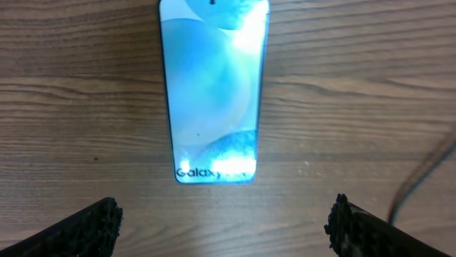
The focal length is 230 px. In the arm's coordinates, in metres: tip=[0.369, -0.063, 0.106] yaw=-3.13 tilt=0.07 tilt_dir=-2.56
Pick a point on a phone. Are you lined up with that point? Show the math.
Phone: at (212, 29)
Going straight down, the gripper lands at: (220, 118)
Error right in the picture ≈ -0.005 m
Error up in the picture ≈ 0.067 m
Picture right, in the arm's axes = (cos(yaw), sin(yaw)) = (cos(-3.13), sin(-3.13)) = (-1.000, -0.012)
Picture up, in the arm's axes = (-sin(yaw), cos(yaw)) = (0.012, -1.000)
Move = error right × picture right + error up × picture up = -0.005 × (-1.000, -0.012) + 0.067 × (0.012, -1.000) = (0.006, -0.067) m
Goal = tip + move = (0.369, -0.063) + (0.006, -0.067) = (0.375, -0.130) m
Length of the move = √(0.006² + (-0.067)²) = 0.067 m
Lined up (within 0.02 m)? 0.067 ≥ 0.02, so no
